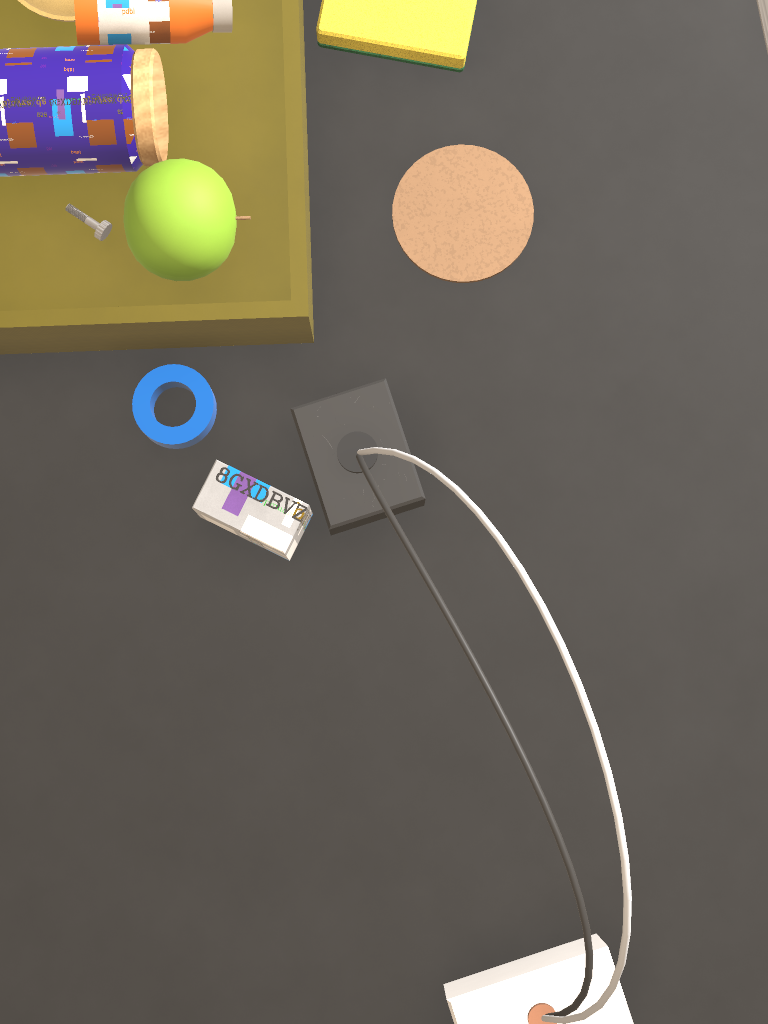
Question: What's the camera's distance to the coaster at [462, 213]?
Answer: About 43.9 in

Question: How far does the camera sit from the jar at [81, 110]?
Answer: About 41.0 in

Question: Q: distance between the jar at [81, 110] and the coaster at [462, 213]?
Answer: About 10.8 in

Question: Depth of the spot at [20, 51] from the viewer?
Answer: About 41.6 in

Question: What is the Euclidean distance between the spot at [20, 51] and the spot at [271, 170]?
Answer: About 7.4 in

Question: Tell me how far into the scene the spot at [271, 170] sits, measured from the camera.
Answer: About 44.1 in

Question: Please determine how far apart the spot at [49, 444] and the spot at [573, 656] are.
Answer: About 15.6 in

